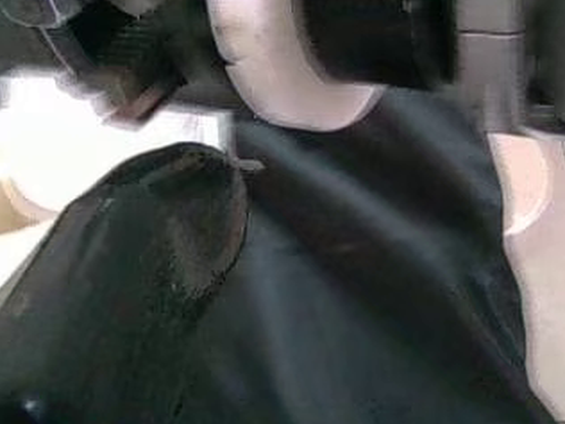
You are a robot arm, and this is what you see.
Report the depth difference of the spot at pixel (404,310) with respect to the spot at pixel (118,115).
11.4 cm
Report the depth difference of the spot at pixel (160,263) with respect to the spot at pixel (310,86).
-2.7 cm
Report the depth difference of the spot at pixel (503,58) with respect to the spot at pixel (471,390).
-10.4 cm
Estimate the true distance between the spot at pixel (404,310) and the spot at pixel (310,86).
12.6 cm
